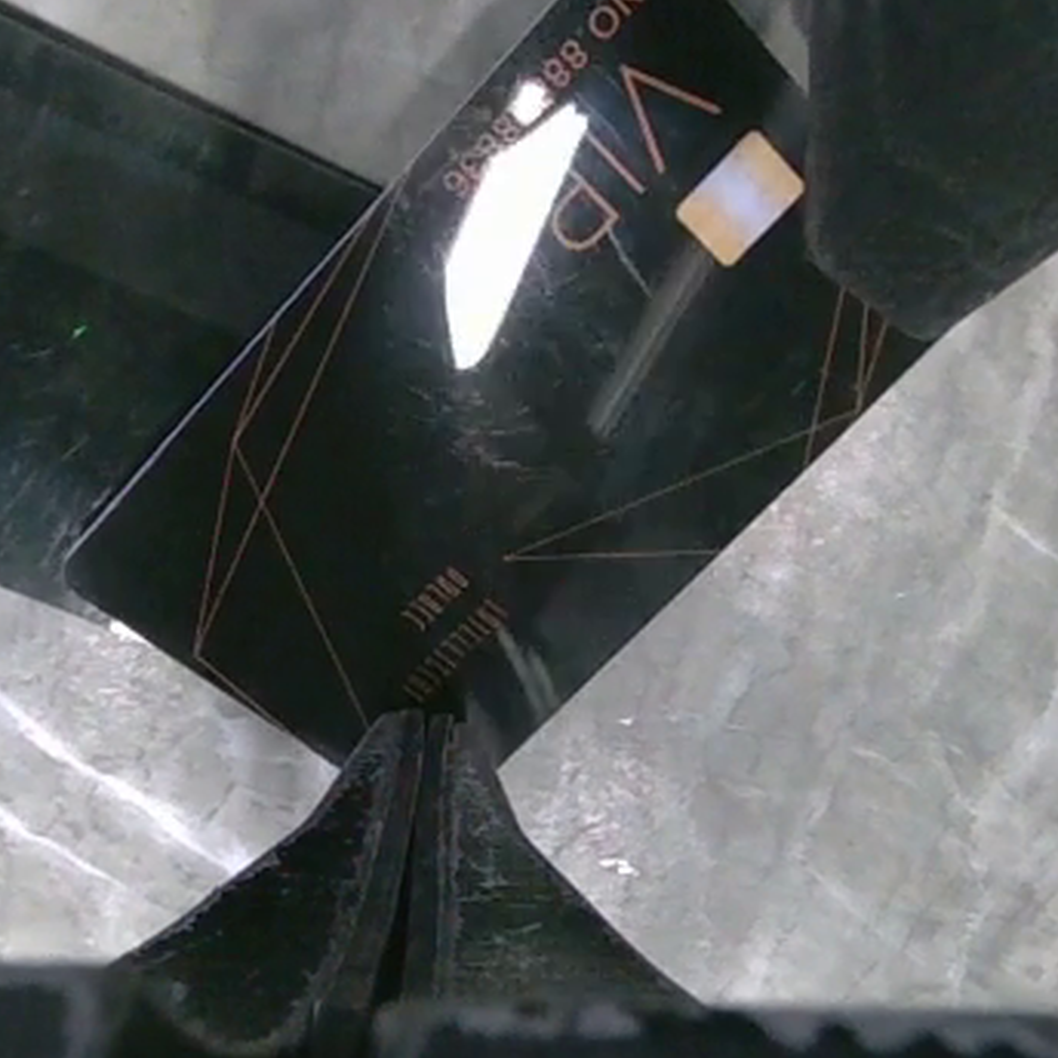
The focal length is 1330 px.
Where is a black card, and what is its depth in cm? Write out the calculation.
Pixel: (570, 361)
Opposite edges: (349, 241), (698, 567)
Apparent size = √((698 − 349)² + (567 − 241)²) = 478 px
Real size ≈ 5.1 cm
Depth = focal length × real size / apparent size = 1330 × 5.1 / 478 = 14.2 cm
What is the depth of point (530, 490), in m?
0.140
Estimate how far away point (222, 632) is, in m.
0.145
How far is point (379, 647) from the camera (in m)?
0.147
